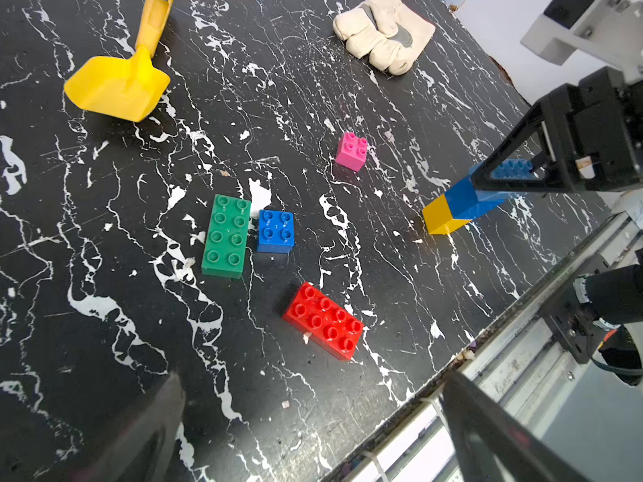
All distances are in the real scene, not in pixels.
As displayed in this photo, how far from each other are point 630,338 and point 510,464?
512 millimetres

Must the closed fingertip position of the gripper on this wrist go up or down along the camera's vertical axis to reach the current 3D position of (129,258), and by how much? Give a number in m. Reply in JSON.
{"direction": "up", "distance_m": 0.036}

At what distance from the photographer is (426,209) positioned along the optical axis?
1.092 ft

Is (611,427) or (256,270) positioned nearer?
(256,270)

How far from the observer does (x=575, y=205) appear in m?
0.492

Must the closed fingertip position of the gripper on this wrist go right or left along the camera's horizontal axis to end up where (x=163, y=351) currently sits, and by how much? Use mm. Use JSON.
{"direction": "left", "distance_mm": 112}

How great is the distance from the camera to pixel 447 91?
0.481m

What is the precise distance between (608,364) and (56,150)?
2.102 ft

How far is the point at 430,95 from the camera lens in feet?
1.493

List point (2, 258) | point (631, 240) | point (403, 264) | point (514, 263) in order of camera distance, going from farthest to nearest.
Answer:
point (631, 240) > point (514, 263) > point (403, 264) > point (2, 258)

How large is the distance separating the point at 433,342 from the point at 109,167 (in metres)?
0.338

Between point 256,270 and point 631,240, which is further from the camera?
point 631,240

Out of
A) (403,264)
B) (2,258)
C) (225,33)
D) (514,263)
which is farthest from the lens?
(514,263)

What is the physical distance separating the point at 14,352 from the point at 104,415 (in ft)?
0.218

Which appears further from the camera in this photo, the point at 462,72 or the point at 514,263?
the point at 462,72

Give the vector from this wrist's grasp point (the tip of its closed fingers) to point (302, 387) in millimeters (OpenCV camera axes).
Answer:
(-13, 61, 121)

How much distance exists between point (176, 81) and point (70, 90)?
0.098 metres

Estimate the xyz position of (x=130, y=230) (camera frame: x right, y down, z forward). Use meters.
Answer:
(-0.154, -0.008, 0.213)

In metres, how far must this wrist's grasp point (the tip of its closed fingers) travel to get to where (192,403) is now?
0.139

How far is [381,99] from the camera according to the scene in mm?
401

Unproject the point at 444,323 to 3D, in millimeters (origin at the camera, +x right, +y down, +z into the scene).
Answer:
(130, 82, 291)

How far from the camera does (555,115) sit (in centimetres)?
17.8

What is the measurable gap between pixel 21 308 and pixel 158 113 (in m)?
0.187

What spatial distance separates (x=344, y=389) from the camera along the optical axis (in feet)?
0.749

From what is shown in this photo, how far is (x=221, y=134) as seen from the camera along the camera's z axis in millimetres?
278

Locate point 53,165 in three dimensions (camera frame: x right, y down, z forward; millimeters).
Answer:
(-217, -57, 210)

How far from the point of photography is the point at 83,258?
0.195 meters
